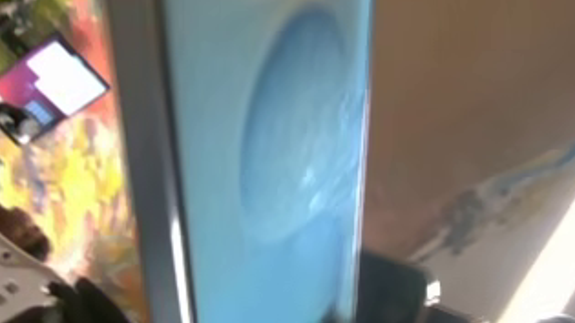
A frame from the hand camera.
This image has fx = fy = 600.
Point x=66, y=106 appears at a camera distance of 238 cm.
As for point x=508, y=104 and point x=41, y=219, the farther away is point x=41, y=219.
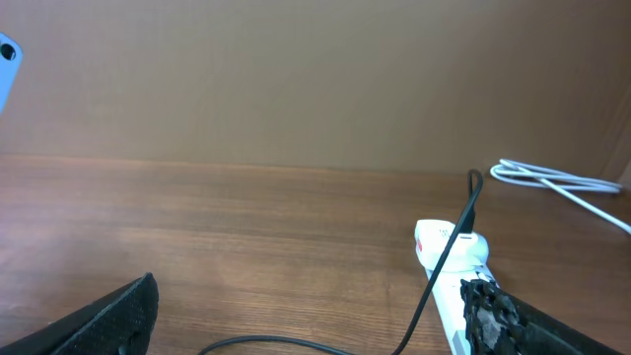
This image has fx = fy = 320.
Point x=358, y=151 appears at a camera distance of 64 cm.
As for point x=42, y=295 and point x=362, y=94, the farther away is point x=362, y=94.
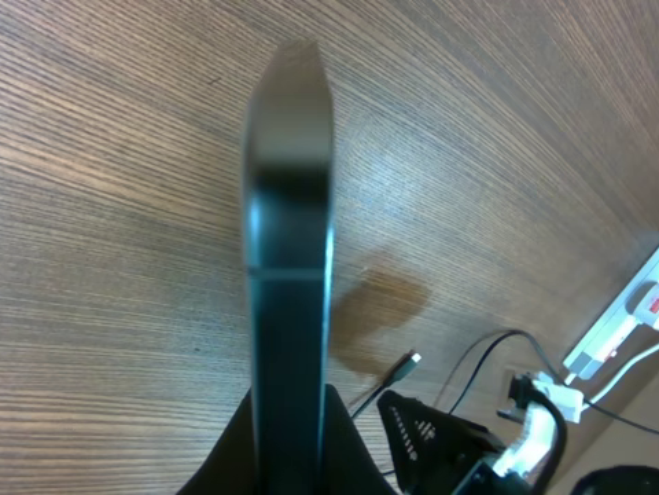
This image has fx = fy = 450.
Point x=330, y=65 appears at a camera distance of 23 cm.
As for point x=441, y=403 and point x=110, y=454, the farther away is point x=441, y=403.
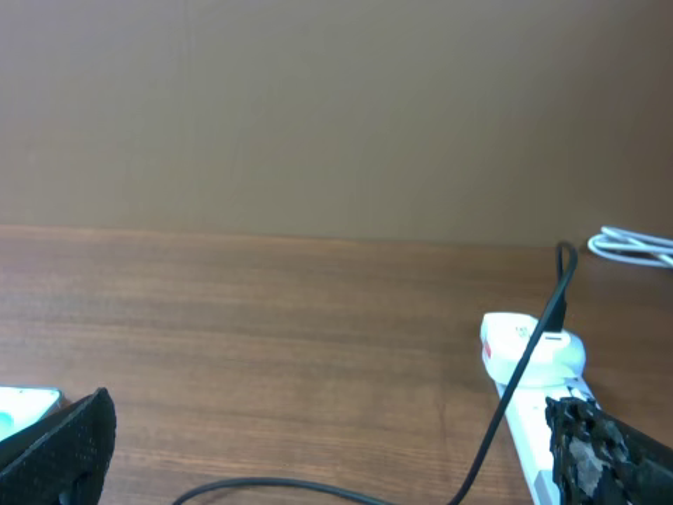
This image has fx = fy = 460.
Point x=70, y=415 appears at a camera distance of 8 cm.
